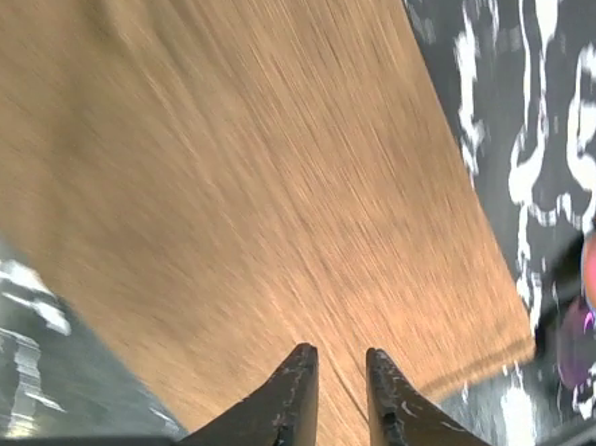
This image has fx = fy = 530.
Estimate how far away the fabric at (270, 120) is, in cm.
19.8
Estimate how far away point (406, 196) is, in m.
0.23
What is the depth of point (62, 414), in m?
0.20
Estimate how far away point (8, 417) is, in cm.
18.7
